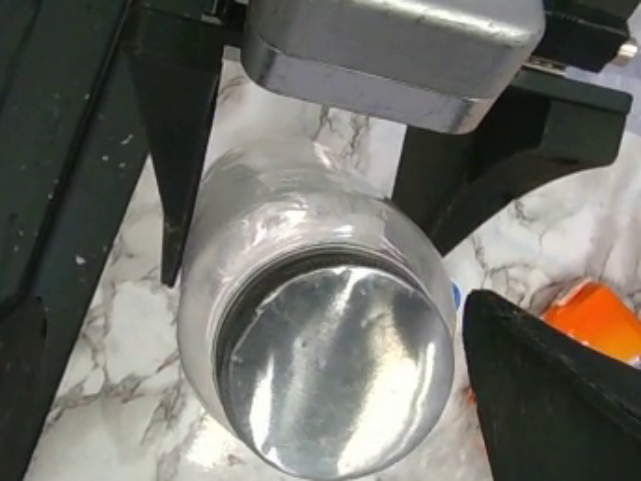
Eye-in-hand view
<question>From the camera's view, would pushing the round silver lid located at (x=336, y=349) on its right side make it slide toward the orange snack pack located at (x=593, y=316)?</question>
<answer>No</answer>
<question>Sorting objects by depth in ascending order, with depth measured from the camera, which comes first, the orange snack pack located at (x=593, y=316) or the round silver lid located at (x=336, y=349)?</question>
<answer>The round silver lid</answer>
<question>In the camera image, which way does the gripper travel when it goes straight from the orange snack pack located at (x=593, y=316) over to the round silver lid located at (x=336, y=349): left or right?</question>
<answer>Left</answer>
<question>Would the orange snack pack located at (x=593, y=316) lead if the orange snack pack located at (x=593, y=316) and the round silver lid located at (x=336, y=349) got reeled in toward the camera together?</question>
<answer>No</answer>
